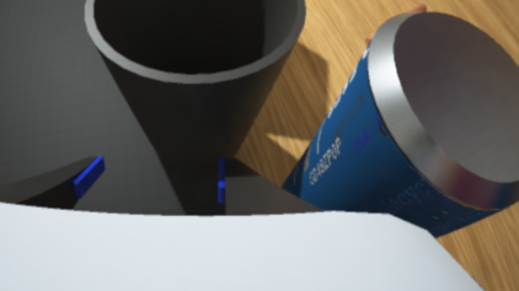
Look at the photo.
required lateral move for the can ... right
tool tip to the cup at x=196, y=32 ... 7.5 cm
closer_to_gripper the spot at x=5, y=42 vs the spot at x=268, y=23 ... the spot at x=268, y=23
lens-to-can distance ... 5.3 cm
